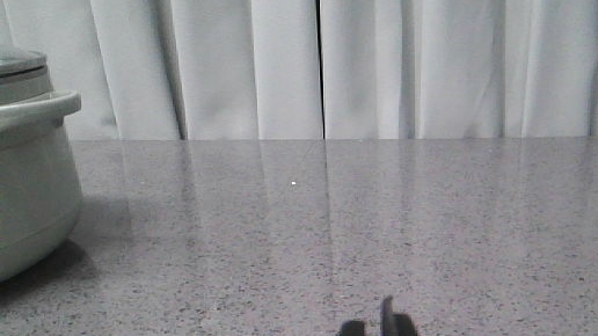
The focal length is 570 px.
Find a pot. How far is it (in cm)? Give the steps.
Pixel: (39, 183)
Edges: (41, 53), (41, 258)
Span in pixels = 258 − 53 = 205 px
Actual span ≈ 14.2 cm
Distance from the camera = focal length × actual span ÷ span in pixels = 570 × 14.2 ÷ 205 = 39.5 cm
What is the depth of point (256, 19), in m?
0.727
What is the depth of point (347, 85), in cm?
75.7
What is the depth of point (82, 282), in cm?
39.2
